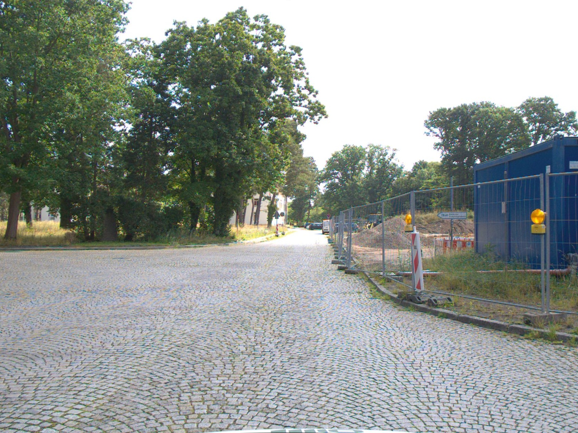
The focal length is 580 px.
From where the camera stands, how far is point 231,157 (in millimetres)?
40706

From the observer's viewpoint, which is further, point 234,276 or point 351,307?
point 234,276

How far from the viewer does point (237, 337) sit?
308 inches

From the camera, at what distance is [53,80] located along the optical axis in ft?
117

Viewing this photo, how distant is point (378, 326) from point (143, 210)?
35.1m

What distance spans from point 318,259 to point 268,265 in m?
5.79

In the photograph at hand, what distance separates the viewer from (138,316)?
9.79 meters

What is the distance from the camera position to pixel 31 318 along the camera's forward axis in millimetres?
9800

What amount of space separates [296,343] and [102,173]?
1431 inches

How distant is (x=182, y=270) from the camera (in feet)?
61.8

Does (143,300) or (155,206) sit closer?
(143,300)

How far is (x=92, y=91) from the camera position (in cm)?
3609

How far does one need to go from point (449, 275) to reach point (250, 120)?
2887cm

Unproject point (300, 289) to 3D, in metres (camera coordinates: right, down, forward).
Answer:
(0.28, 1.69, 14.16)

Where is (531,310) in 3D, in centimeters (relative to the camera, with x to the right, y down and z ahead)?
(351, 130, 849)

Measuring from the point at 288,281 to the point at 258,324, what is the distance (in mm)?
6690

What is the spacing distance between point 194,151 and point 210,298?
2879cm

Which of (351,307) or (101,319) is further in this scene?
(351,307)

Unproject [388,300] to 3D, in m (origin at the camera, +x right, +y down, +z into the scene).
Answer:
(2.02, 1.63, 11.91)

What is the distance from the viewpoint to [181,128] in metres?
40.7

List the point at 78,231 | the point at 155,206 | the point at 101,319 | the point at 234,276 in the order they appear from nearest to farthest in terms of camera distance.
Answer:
1. the point at 101,319
2. the point at 234,276
3. the point at 78,231
4. the point at 155,206

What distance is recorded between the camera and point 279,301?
11.7 metres

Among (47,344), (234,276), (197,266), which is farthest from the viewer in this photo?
(197,266)
